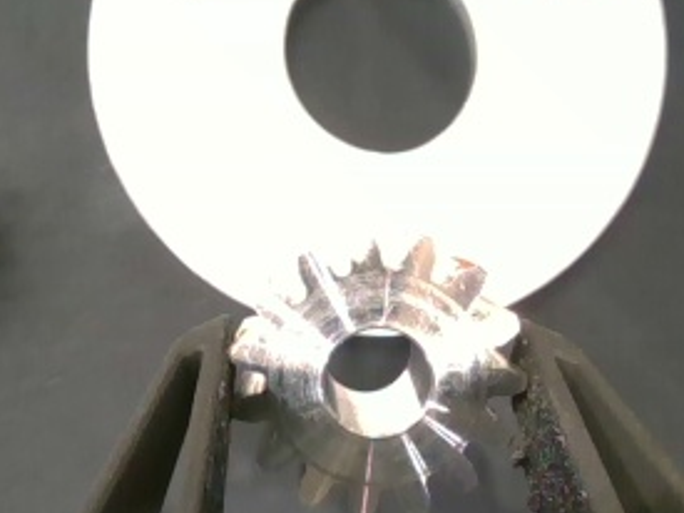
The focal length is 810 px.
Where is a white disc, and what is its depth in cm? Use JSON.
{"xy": [249, 188], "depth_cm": 19.4}
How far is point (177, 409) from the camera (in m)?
0.10
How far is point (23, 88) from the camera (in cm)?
20.0
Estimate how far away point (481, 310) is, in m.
0.12
